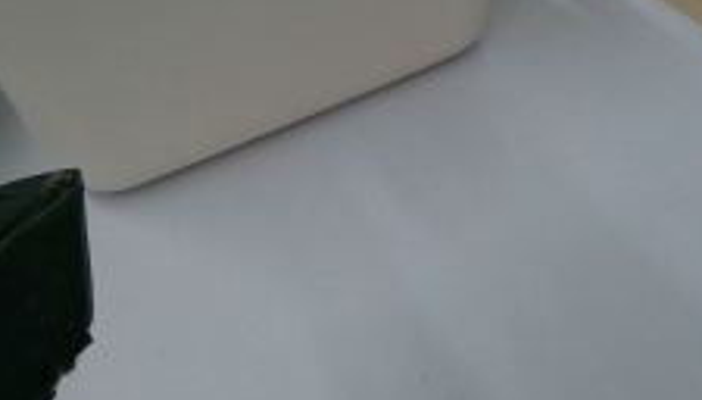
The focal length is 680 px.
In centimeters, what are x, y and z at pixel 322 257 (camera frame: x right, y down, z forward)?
(-1.2, 2.5, 30.1)

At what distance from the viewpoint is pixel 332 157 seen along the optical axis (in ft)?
1.11

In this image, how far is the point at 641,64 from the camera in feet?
1.20

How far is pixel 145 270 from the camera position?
0.31 m

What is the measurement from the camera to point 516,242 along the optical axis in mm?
297

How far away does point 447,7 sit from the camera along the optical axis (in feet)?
1.11

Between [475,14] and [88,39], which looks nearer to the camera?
[88,39]

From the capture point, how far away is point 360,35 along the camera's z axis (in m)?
0.32

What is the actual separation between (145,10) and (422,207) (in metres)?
0.15

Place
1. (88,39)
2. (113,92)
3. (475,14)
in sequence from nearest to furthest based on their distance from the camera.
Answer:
(88,39) → (113,92) → (475,14)

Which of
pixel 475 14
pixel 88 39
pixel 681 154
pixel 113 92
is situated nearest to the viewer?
pixel 88 39

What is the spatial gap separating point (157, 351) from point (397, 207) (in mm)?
120

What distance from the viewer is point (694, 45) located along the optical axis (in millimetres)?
371

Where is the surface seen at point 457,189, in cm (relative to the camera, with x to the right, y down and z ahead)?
(5.0, -0.5, 31.9)

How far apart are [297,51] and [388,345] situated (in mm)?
138

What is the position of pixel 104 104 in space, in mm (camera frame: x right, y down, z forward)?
(-105, -41, 286)

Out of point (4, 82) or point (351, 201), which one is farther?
point (351, 201)

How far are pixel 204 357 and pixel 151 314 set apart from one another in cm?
3.3

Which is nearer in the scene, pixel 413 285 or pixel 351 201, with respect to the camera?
pixel 413 285

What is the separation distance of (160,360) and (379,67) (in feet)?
0.57

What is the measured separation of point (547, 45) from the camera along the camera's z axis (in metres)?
0.38

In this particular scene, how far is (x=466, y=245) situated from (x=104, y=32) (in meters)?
0.17

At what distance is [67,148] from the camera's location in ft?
0.99
